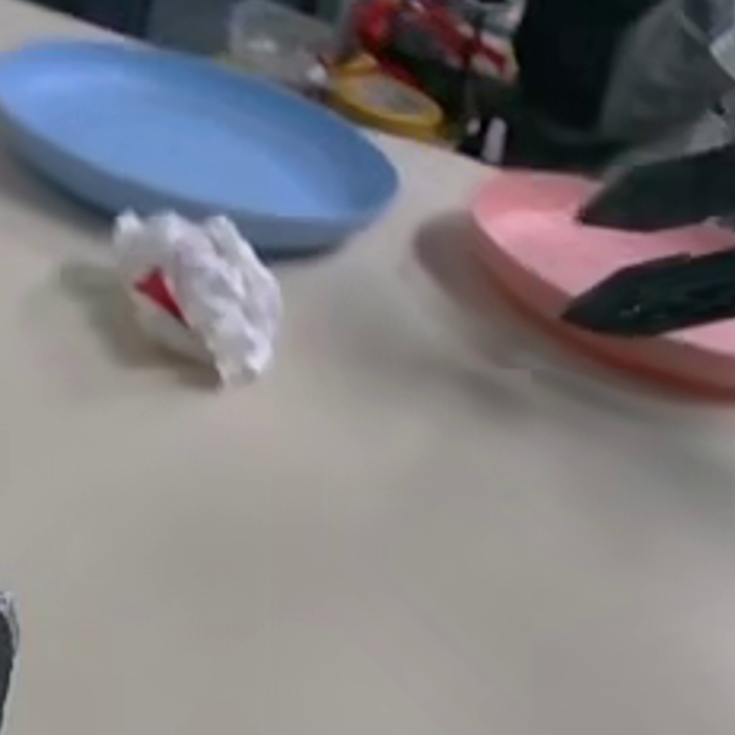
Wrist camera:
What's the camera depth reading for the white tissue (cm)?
41.2cm
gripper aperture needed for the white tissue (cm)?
5.0cm
